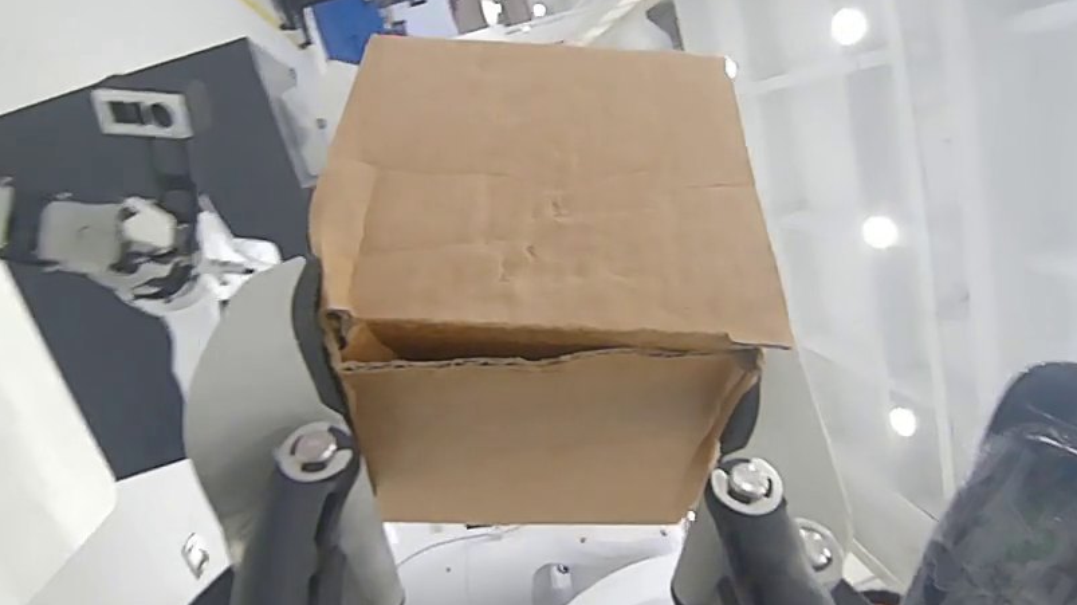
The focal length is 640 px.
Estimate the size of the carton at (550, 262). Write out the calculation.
Actual size ≈ 10.1 cm
Opposite edges: (550, 46), (550, 522)
Size in pixels = 522 - 46 = 476 px
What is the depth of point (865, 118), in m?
6.789
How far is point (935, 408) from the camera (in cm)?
681.6
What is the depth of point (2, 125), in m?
1.120
